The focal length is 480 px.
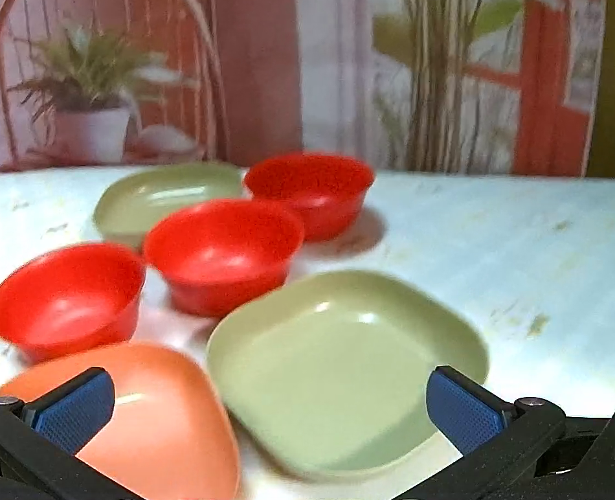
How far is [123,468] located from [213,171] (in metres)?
0.35

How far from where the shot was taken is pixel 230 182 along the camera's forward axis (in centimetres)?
49.9

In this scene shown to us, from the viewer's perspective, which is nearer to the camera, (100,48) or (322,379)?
(322,379)

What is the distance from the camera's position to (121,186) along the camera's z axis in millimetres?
493

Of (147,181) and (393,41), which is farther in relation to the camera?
(393,41)

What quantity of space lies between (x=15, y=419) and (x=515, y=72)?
0.61 m

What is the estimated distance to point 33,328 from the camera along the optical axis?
0.31m

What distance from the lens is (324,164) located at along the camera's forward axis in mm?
478

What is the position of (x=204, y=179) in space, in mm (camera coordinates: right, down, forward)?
(-112, -77, 516)

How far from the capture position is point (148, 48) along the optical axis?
612 millimetres

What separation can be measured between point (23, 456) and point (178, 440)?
0.656 feet

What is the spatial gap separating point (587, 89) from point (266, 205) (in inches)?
17.74

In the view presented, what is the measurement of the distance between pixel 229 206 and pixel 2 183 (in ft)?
1.48

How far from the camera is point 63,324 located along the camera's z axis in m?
0.33

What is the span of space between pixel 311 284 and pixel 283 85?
37.4 cm

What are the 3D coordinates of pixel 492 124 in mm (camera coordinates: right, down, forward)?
(237, -160, 574)

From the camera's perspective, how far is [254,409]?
10.55 inches

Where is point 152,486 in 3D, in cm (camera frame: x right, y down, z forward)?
(-7.9, 12.3, 22.2)

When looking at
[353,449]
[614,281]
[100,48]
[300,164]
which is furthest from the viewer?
[100,48]

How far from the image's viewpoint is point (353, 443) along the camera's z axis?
246 mm

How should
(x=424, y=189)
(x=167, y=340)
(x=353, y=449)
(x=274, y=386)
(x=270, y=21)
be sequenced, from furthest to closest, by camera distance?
(x=270, y=21) > (x=424, y=189) > (x=167, y=340) > (x=274, y=386) > (x=353, y=449)

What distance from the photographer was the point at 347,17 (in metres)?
0.55

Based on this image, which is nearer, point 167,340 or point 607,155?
point 167,340
